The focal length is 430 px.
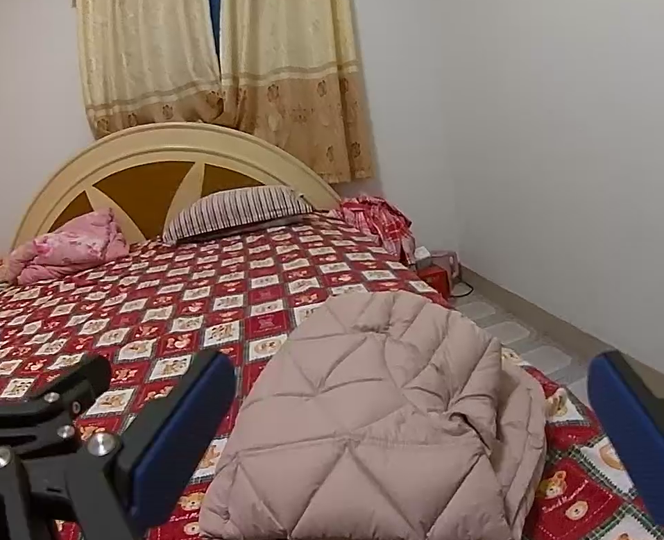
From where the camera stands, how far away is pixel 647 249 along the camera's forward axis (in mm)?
1043

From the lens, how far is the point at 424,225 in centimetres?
220.0

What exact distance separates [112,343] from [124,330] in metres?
0.075

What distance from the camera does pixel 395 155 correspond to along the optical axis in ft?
6.795

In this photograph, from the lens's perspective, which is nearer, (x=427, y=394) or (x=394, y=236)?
(x=427, y=394)

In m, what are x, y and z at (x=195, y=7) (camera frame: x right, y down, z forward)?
(-0.687, -1.170, 1.644)

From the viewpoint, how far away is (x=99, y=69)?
5.439 feet

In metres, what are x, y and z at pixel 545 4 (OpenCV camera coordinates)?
(0.705, -0.918, 1.137)

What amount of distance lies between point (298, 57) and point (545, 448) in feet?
6.207

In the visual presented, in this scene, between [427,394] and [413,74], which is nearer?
[427,394]

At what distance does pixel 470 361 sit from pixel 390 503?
0.179 m

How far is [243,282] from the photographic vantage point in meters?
1.126

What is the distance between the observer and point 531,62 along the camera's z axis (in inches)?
51.73

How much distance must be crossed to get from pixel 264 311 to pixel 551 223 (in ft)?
3.813

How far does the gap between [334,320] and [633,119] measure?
1.084 m

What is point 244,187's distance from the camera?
1.754 meters

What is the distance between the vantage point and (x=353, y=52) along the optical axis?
1.834 m

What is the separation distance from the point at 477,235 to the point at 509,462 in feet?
6.115

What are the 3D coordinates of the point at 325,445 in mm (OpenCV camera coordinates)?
(-10, 141, 328)

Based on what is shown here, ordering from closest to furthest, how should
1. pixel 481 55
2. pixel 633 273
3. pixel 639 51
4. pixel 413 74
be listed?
pixel 639 51 < pixel 633 273 < pixel 481 55 < pixel 413 74

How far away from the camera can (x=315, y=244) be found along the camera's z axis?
1.371 metres

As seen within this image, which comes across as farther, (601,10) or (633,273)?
(633,273)

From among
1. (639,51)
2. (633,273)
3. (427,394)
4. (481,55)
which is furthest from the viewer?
(481,55)
